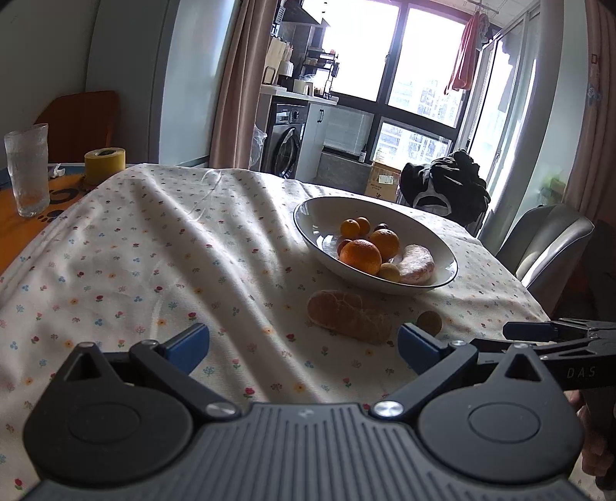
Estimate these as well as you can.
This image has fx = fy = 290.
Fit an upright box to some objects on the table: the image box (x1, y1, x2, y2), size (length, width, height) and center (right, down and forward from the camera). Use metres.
1. brown sausage: [307, 290, 392, 344]; [0.074, 0.027, 0.020]; [0.036, 0.057, 0.238] m

